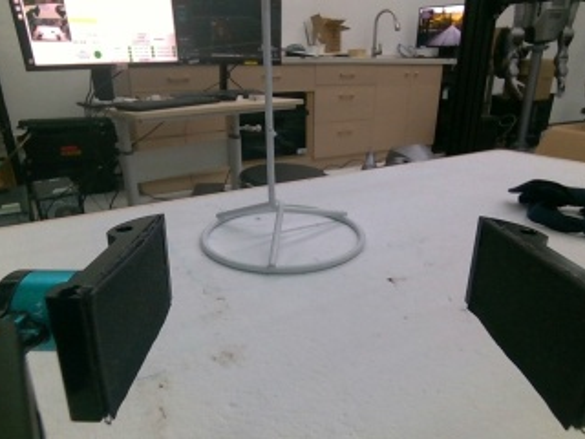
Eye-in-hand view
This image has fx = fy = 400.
1. How far off is pixel (381,231) from whoever took this picture?
a) 0.19 m
b) 0.10 m
c) 0.36 m
d) 0.68 m
c) 0.36 m
2. From pixel (187,341), how far is pixel (381,231)?
a) 0.20 m
b) 0.41 m
a) 0.20 m
3. How far is it from pixel (97,194) over to pixel (315,55)?
a) 3.72 m
b) 1.74 m
b) 1.74 m
4. What distance separates pixel (393,110) from pixel (31,171)?
a) 2.50 m
b) 4.72 m
a) 2.50 m
